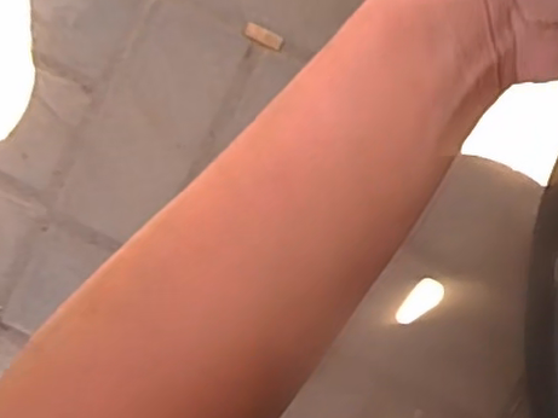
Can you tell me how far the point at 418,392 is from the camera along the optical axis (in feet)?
1.79

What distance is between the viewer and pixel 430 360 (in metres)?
0.55

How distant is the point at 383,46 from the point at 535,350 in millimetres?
357

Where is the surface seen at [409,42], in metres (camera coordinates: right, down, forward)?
(0.040, -0.051, 0.228)

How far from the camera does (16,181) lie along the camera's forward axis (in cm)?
58.1

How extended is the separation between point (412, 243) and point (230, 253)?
0.36 meters

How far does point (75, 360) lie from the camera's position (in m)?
0.21

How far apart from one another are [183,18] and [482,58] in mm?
395

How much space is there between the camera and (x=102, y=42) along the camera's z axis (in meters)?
0.59

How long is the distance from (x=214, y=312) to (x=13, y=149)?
0.42 m

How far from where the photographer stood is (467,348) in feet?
1.80

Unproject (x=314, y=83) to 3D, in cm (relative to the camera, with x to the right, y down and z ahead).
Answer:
(1.1, -3.8, 23.1)

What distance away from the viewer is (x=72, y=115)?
586mm

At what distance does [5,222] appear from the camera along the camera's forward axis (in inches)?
22.64

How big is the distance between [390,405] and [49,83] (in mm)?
365

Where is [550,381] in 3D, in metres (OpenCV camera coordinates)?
(0.192, 0.122, 0.500)

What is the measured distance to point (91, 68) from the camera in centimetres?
59.1
